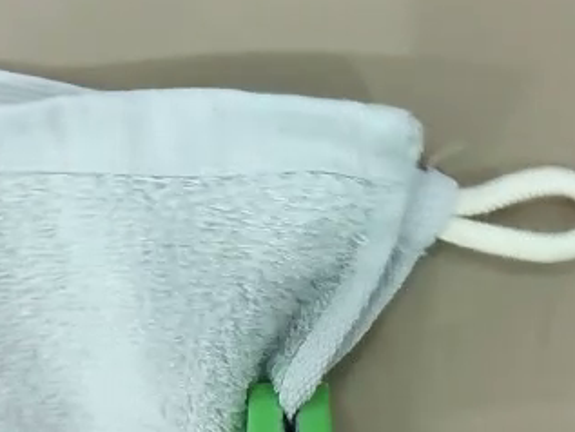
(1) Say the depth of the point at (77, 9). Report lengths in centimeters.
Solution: The range from the camera to the point at (77, 9) is 14.0cm.
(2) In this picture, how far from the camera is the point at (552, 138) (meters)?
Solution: The camera sees the point at (552, 138) at a depth of 0.131m.
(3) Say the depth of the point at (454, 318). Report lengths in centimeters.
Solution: The point at (454, 318) has a depth from the camera of 14.6cm.
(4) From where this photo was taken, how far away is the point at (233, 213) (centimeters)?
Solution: From where the picture was taken, the point at (233, 213) is about 13.5cm away.
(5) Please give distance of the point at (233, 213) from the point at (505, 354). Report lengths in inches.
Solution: The point at (505, 354) lies at a distance from the point at (233, 213) of about 2.8in.
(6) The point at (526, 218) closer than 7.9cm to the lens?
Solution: No.
